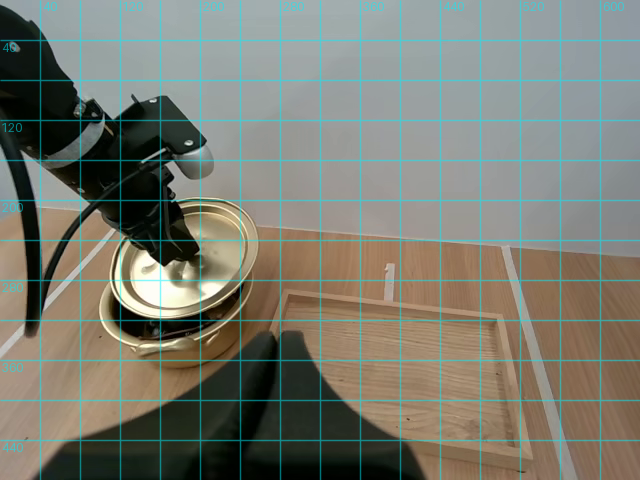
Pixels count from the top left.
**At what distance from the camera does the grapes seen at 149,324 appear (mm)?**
about 404 millimeters

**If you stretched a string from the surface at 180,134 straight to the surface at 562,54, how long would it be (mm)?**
about 388 millimeters

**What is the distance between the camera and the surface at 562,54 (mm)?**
about 398 millimeters

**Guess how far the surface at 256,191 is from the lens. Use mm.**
about 585 millimeters

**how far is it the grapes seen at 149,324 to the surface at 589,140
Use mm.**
about 534 millimeters

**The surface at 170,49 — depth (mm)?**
about 465 millimeters

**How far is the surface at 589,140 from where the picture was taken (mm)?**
about 449 millimeters

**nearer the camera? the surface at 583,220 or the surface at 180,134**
the surface at 180,134

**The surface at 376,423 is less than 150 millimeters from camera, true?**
no

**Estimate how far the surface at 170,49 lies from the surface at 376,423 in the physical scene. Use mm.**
about 478 millimeters

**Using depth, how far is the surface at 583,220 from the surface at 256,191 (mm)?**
about 458 millimeters

